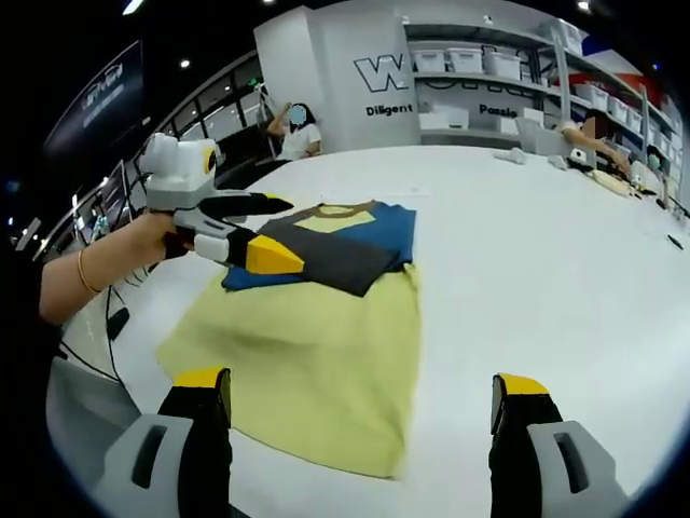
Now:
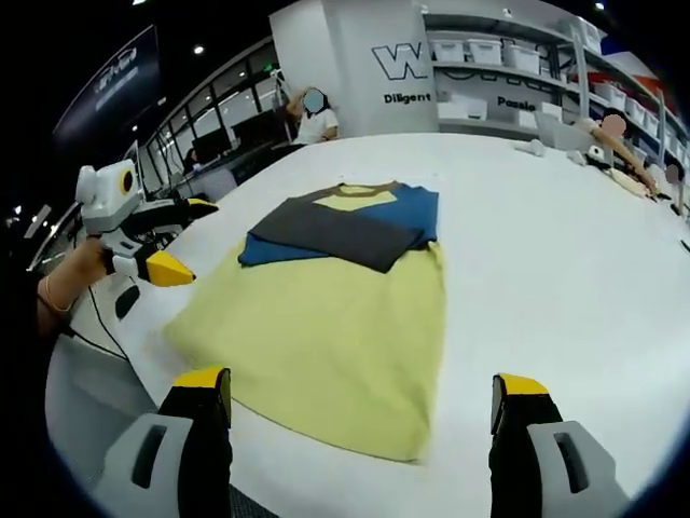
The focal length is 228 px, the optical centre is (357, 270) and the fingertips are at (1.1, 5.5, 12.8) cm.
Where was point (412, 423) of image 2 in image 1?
[388, 442]
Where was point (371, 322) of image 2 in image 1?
[348, 345]
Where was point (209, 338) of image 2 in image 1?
[197, 361]
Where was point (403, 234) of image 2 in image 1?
[380, 256]
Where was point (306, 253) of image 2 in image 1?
[286, 277]
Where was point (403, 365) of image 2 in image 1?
[380, 386]
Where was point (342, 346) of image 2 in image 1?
[321, 370]
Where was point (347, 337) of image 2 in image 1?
[326, 361]
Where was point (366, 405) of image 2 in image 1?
[344, 425]
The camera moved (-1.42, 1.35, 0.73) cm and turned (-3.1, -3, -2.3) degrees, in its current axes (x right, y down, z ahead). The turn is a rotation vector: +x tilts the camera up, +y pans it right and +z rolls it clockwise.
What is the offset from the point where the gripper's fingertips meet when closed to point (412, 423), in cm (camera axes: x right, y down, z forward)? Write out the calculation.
Match in image 1: (388, 442)
Lens distortion: too large to triangulate
Depth by eye ≈ 13.9 cm
Right of the camera ≈ 4.1 cm
Down from the camera ≈ 11.5 cm
Offset = (right, down, depth) - fingertips = (4.1, 11.5, 13.9) - (1.1, 5.5, 12.8) = (3.0, 6.0, 1.1) cm
Is that point where the fingertips would close? no
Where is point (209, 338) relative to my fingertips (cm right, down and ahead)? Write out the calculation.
Match in image 1: (197, 361)
Lens distortion: too large to triangulate
Depth by eye ≈ 23.4 cm
Right of the camera ≈ -18.6 cm
Down from the camera ≈ 8.6 cm
Offset = (right, down, depth) - fingertips = (-18.6, 8.6, 23.4) - (1.1, 5.5, 12.8) = (-19.7, 3.1, 10.6) cm
Is that point where the fingertips would close? no
